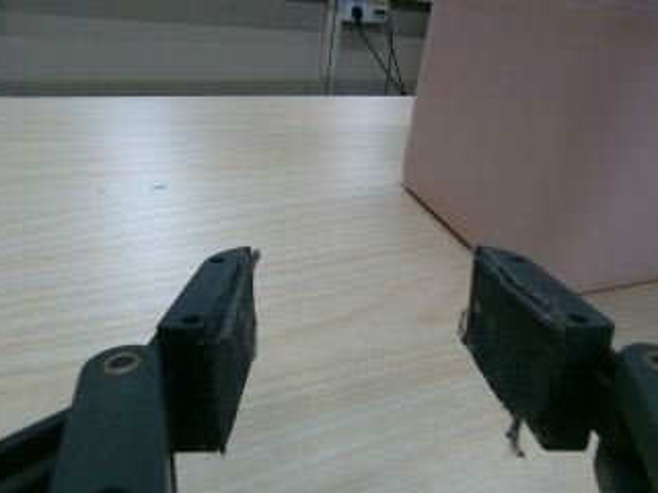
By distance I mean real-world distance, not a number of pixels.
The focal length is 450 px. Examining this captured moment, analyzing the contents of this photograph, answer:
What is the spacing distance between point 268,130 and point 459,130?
0.19m

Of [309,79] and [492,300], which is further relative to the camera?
[309,79]

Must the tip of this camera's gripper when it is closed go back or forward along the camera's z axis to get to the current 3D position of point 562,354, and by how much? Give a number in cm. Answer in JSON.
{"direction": "back", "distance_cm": 4.4}

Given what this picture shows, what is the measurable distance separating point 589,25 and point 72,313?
22.6 centimetres

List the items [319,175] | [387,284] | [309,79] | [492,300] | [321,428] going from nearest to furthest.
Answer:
1. [492,300]
2. [321,428]
3. [387,284]
4. [319,175]
5. [309,79]

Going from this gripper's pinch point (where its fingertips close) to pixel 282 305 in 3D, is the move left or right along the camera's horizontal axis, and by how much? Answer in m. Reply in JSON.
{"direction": "left", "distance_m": 0.030}

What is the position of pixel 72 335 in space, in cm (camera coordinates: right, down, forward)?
(-9.6, 3.4, 16.5)

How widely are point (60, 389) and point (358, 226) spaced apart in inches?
6.58

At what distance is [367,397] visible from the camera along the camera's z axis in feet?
0.52

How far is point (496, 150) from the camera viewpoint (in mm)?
220

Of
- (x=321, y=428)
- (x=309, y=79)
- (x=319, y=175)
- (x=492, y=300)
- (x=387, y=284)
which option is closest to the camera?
(x=492, y=300)

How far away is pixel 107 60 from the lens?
1353mm

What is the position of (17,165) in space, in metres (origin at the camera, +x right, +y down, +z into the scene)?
(-0.196, -0.051, 0.276)

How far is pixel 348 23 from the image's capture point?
1.53 m

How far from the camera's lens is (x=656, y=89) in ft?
0.54

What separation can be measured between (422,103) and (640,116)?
5.10 inches

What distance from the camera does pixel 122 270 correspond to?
0.20 metres

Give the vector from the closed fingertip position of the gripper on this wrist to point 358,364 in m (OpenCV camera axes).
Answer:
(0.002, 0.039, 0.059)

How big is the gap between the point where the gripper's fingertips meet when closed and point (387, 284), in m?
0.11

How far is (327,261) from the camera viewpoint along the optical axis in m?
0.23

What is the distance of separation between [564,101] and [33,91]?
5.164ft

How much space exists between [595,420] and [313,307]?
0.446ft

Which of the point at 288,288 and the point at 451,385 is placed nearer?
the point at 451,385

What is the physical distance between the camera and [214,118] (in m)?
0.39

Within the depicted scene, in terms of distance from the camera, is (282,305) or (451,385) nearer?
(451,385)

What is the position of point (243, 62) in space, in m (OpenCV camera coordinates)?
(-0.288, -0.622, 1.496)

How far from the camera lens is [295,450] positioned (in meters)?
0.14
